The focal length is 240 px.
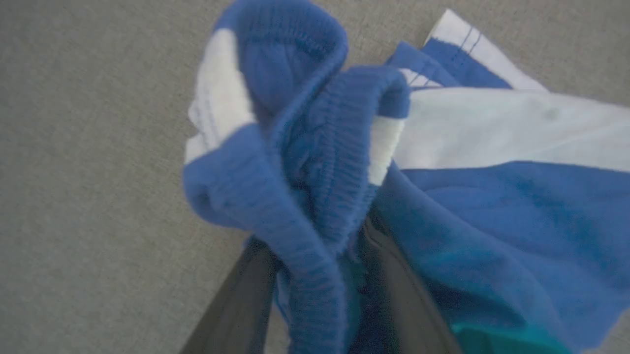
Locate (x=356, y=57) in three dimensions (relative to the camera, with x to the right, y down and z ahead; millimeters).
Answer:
(20, -59, 120)

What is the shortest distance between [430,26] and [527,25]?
0.054m

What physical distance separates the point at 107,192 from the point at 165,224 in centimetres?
3.4

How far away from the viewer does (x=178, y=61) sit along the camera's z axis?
0.392ft

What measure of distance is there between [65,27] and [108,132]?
0.064 m

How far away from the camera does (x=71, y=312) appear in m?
0.122

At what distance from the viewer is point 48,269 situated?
0.399 ft

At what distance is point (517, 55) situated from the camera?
0.121 m

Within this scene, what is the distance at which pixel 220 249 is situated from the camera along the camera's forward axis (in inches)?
4.63

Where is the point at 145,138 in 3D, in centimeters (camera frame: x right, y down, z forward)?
(-8.4, -1.8, 11.9)

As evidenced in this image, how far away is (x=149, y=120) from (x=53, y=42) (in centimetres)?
7.2

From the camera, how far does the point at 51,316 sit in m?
0.123

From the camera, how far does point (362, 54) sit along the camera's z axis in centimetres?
12.0

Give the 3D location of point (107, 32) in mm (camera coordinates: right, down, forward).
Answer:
(-107, -74, 120)

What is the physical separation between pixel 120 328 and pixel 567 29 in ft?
0.931

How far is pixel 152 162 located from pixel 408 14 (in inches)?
5.82

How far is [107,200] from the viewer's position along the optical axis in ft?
0.391

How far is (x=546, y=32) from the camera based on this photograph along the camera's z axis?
123 mm
